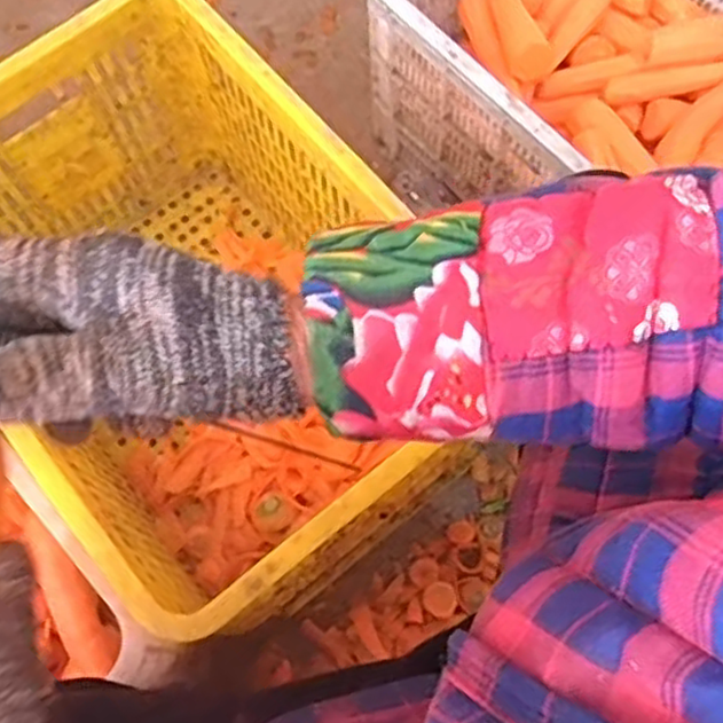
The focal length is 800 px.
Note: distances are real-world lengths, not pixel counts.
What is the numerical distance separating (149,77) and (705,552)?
2.628ft

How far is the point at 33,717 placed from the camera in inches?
9.51

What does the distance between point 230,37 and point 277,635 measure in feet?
1.930

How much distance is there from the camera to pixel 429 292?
0.894ft

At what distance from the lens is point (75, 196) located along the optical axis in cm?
91.1

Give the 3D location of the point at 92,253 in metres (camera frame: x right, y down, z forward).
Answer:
(-0.091, -0.036, 0.267)

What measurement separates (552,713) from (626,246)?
5.95 inches

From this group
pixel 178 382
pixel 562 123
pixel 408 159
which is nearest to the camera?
pixel 178 382

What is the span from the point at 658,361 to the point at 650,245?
4.0 centimetres

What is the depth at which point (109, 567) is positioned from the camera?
57.1 cm

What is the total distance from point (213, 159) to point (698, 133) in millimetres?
571

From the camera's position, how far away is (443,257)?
0.910 ft

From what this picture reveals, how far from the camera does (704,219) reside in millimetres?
273

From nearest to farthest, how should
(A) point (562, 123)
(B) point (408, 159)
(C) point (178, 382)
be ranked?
(C) point (178, 382), (A) point (562, 123), (B) point (408, 159)

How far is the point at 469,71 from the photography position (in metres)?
0.749

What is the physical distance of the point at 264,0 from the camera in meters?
1.155

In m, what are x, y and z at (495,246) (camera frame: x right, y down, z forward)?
(0.047, -0.040, 0.280)

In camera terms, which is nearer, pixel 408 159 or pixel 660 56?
pixel 660 56

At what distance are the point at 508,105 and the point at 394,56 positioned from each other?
0.630ft

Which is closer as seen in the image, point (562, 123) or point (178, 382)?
point (178, 382)

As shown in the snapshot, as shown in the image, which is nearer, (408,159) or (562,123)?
(562,123)

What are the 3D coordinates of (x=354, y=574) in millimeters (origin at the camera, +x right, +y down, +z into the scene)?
(-8, 235, 869)

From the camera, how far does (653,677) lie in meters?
0.220
